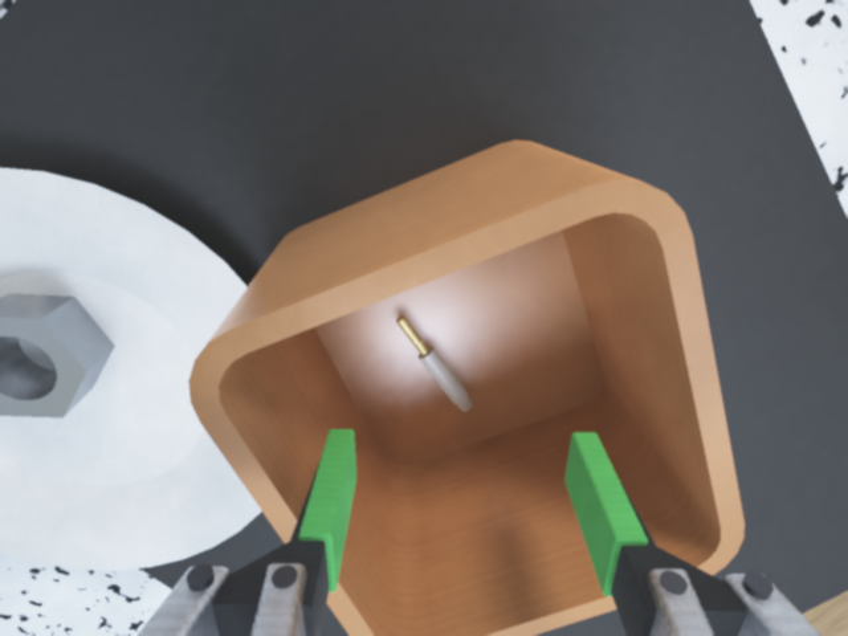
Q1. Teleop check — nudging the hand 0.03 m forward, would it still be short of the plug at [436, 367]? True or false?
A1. true

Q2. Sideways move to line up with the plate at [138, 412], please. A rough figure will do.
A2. left: 0.13 m

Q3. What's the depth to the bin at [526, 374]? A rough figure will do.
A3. ~0.21 m

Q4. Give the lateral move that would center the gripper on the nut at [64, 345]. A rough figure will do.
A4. left: 0.13 m

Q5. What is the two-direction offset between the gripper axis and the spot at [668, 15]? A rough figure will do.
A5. right: 0.07 m and up: 0.11 m

